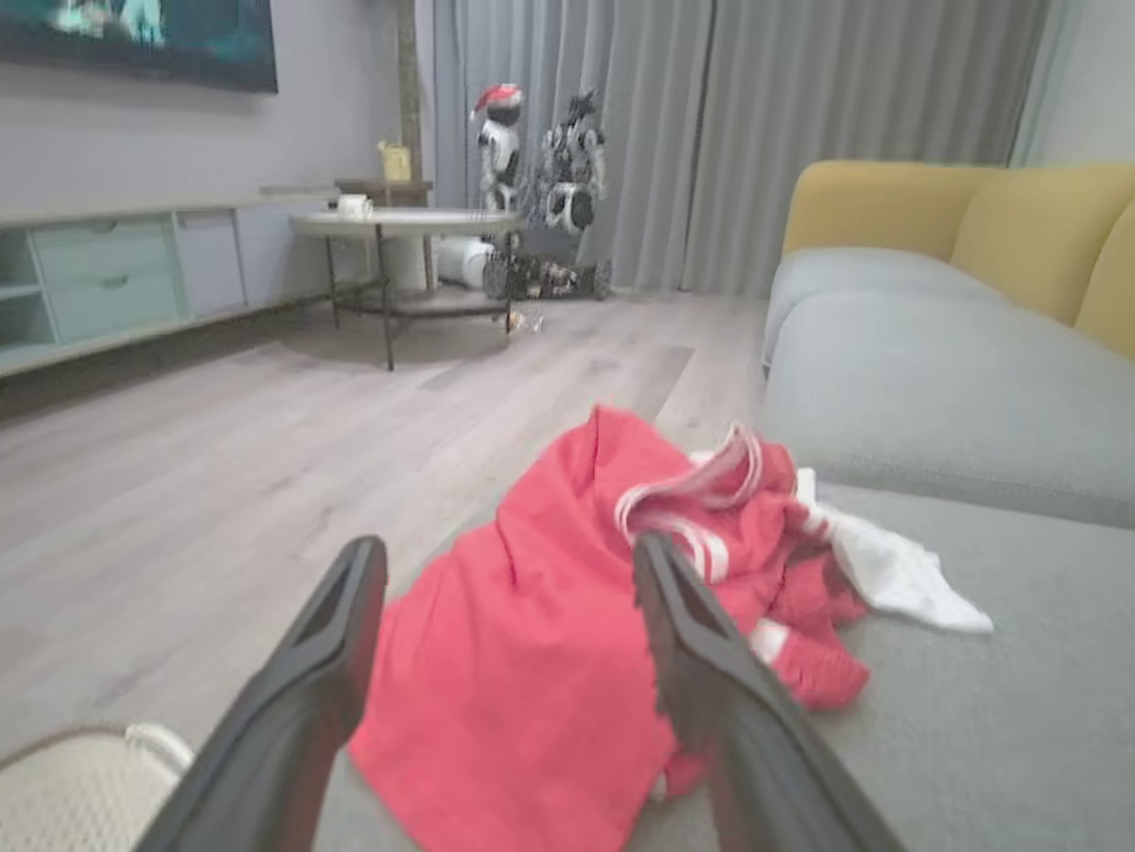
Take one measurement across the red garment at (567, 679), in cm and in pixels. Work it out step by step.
True size ≈ 23.2 cm
Endpoints: (398, 818), (791, 498)
Size in pixels = √((791 − 398)² + (818 − 498)²) = 507 px
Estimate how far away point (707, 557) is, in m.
0.313
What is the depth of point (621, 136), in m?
3.477
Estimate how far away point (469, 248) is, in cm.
349.0
